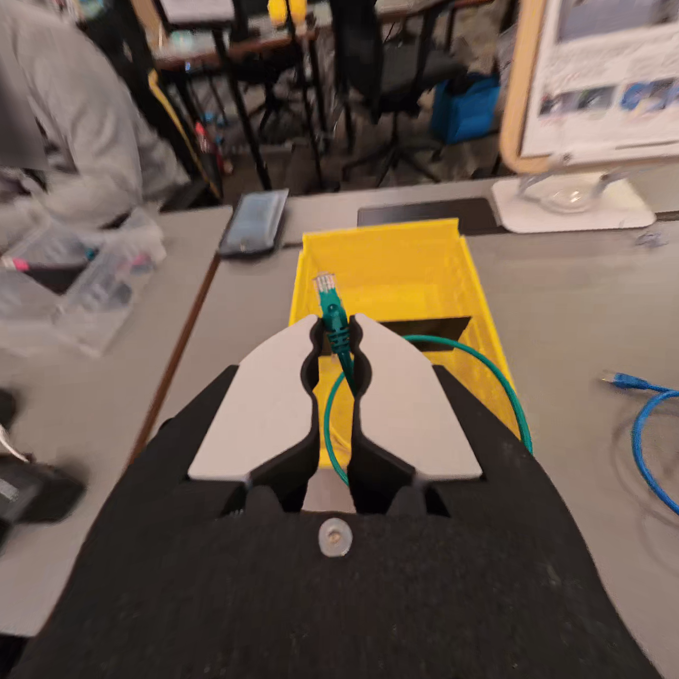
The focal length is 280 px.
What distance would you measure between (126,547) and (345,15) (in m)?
1.866

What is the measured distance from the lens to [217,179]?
3.749ft

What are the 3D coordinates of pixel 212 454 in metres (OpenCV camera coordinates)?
(-0.030, 0.027, 0.067)

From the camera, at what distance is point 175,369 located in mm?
449

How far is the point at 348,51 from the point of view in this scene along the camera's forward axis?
1367mm

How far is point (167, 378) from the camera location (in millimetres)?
441

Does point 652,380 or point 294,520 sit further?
point 652,380

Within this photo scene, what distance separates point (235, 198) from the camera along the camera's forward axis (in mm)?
2058

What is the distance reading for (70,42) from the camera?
61.0cm

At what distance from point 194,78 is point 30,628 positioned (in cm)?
267.1

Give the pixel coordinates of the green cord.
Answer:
(334, 323)

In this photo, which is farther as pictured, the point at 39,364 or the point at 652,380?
the point at 39,364

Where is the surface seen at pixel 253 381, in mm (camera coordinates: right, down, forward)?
(-27, 13, 88)

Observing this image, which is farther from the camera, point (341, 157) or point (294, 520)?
point (341, 157)

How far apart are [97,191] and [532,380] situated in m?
0.941

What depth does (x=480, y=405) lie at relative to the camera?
8.0 cm

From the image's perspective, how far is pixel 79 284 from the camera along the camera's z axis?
17.47 inches

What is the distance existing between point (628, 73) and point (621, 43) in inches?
1.28
